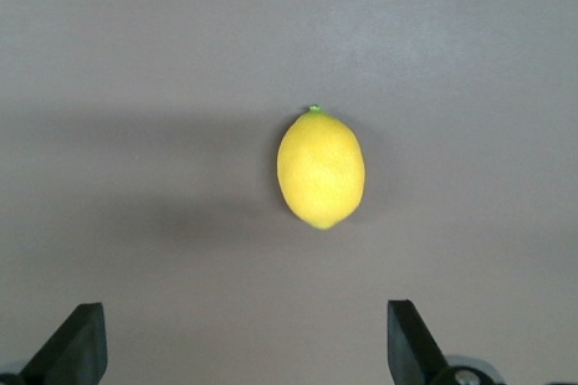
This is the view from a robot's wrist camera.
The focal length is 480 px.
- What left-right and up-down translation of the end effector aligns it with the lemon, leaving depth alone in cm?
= 4.0 right; 2.0 up
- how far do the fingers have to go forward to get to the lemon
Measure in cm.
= 17.6
